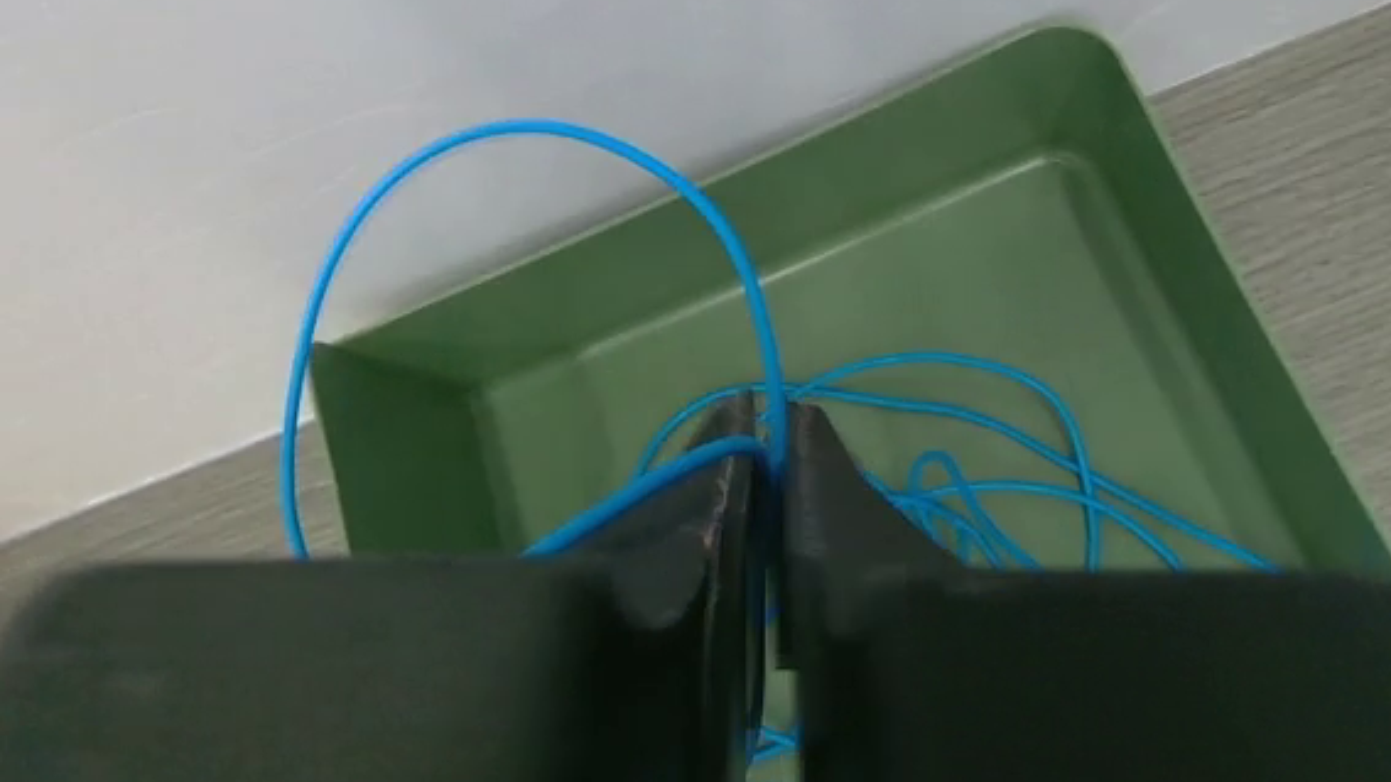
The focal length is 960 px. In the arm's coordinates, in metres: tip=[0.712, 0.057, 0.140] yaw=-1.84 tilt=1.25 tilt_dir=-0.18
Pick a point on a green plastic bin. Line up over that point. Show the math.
Green plastic bin: at (1154, 288)
Spot straight below the gripper: (890, 526)
Error right in the image ≈ 0.071 m
Error up in the image ≈ 0.056 m
Image right, in the arm's axes = (cos(yaw), sin(yaw)) = (cos(-1.84), sin(-1.84)) = (-0.266, -0.964)
Image up, in the arm's axes = (-sin(yaw), cos(yaw)) = (0.964, -0.266)
Move = error right × image right + error up × image up = 0.071 × (-0.266, -0.964) + 0.056 × (0.964, -0.266) = (0.035, -0.083) m
Target = tip + move = (0.712, 0.057) + (0.035, -0.083) = (0.747, -0.026) m
Distance to move = √(0.035² + (-0.083)²) = 0.090 m
Lined up before moving (within 0.02 m)? 0.090 ≥ 0.02, so no
